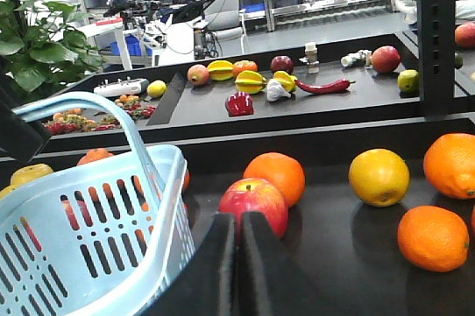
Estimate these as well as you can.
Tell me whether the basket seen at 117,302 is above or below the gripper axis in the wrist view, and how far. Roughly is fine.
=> Down by 12 cm.
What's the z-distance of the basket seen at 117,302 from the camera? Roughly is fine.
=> 27 cm.
